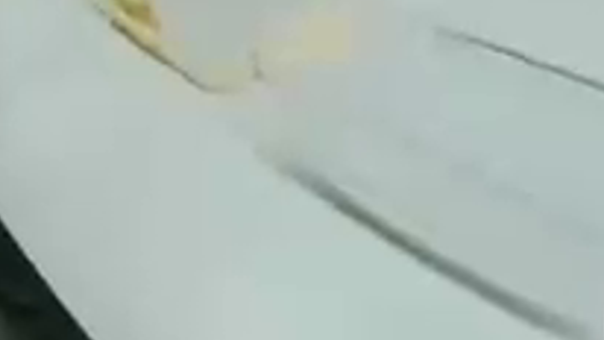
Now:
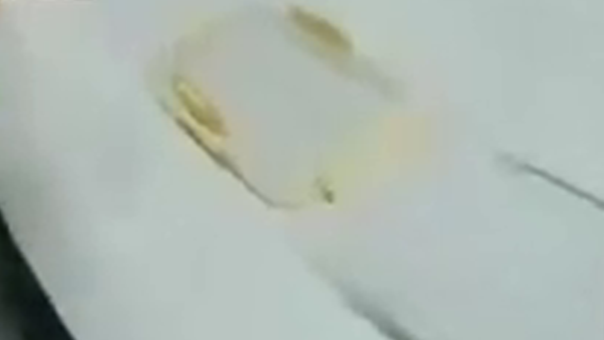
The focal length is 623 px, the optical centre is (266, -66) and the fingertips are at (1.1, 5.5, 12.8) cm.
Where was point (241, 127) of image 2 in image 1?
[173, 21]
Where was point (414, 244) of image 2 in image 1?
[351, 115]
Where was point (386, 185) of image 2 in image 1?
[320, 63]
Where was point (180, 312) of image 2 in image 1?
[116, 200]
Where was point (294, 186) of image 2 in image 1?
[227, 70]
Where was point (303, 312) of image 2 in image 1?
[239, 187]
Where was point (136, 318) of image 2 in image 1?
[73, 211]
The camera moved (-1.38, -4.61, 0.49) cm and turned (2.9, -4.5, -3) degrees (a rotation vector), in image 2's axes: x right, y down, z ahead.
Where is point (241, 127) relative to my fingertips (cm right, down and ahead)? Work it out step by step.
Match in image 1: (173, 21)
Lens distortion: too large to triangulate
Depth by eye ≈ 35.7 cm
Right of the camera ≈ -1.5 cm
Down from the camera ≈ 11.5 cm
From the fingertips = (right, down, depth) - fingertips = (-1.5, 11.5, 35.7) - (1.1, 5.5, 12.8) = (-2.6, 6.0, 22.9) cm
If I closed now, would that point be between the fingertips? no
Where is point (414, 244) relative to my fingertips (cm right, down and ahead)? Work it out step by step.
Match in image 1: (351, 115)
Lens distortion: too large to triangulate
Depth by eye ≈ 25.5 cm
Right of the camera ≈ 6.8 cm
Down from the camera ≈ 14.3 cm
From the fingertips = (right, down, depth) - fingertips = (6.8, 14.3, 25.5) - (1.1, 5.5, 12.8) = (5.7, 8.8, 12.7) cm
If I closed now, would that point be between the fingertips? no
